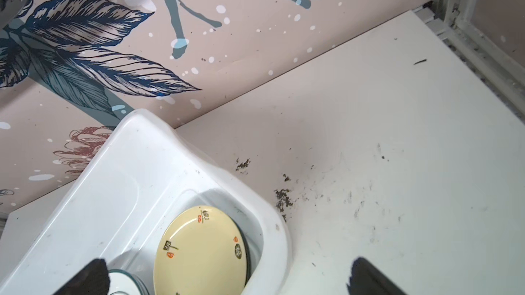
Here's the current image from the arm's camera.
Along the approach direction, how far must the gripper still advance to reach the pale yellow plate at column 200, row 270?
~17.3 cm
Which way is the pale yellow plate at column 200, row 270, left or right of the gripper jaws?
left
